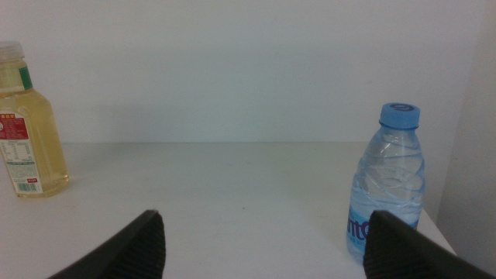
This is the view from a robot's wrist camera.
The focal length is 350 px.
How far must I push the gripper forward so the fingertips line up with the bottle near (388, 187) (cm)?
Roughly 18.2 centimetres.
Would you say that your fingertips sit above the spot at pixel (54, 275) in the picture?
Yes.
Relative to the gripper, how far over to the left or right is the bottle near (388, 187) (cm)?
Estimate: 12.0 centimetres right.
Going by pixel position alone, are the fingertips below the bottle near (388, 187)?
Yes.
